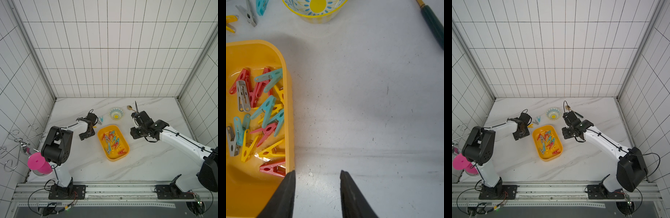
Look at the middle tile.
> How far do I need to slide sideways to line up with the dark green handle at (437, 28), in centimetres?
Right by 20.1 cm
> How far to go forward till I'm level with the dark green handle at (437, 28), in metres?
0.183 m
